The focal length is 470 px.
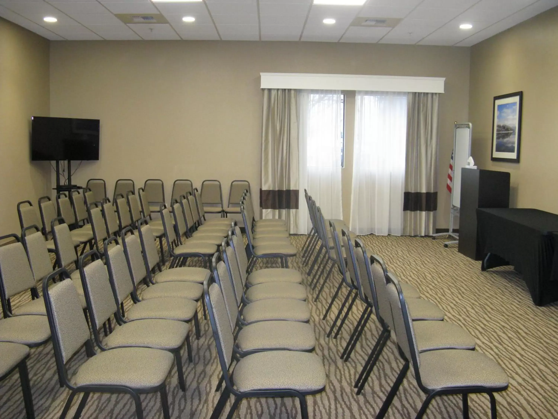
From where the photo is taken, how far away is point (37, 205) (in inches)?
309

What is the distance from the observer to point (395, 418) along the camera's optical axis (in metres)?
2.81

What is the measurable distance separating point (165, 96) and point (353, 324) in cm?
569

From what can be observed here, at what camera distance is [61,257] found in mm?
3889

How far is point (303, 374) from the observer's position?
2.28m

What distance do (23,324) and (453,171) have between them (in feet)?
23.5

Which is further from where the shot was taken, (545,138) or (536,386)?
(545,138)

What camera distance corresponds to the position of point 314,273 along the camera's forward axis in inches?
228

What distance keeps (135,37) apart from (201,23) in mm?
1549

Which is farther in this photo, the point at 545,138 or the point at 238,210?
the point at 238,210

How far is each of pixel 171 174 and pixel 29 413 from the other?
6.03 m

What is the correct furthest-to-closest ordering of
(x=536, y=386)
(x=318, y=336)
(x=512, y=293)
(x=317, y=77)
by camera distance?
(x=317, y=77) → (x=512, y=293) → (x=318, y=336) → (x=536, y=386)

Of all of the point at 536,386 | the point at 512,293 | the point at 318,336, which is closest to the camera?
the point at 536,386

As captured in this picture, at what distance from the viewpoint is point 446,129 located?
854 centimetres

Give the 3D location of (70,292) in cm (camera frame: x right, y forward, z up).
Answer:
(-108, 244, -43)

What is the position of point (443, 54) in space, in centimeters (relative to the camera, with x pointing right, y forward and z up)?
(294, 835, 276)

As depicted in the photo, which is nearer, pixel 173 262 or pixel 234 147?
pixel 173 262

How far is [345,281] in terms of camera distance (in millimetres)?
3902

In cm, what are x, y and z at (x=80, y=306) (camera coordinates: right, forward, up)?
(-107, 252, -52)

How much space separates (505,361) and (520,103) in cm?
459

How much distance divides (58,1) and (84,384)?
5.30m

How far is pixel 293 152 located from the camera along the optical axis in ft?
26.9

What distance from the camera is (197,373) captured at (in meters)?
3.33
